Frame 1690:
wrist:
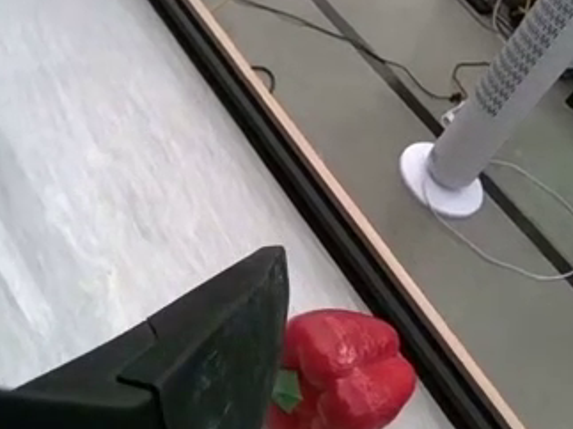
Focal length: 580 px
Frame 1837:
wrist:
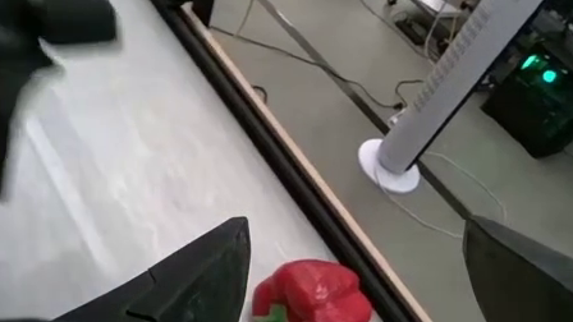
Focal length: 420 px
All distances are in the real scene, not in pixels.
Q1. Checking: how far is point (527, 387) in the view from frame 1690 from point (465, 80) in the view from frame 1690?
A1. approx. 140 cm

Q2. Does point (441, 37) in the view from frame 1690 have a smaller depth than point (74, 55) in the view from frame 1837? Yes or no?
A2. no

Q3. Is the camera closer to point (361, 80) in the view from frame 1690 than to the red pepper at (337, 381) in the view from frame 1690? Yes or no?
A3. no

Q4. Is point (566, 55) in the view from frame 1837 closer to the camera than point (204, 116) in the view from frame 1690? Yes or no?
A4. no

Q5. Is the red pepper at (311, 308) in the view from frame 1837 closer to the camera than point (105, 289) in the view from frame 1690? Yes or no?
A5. yes

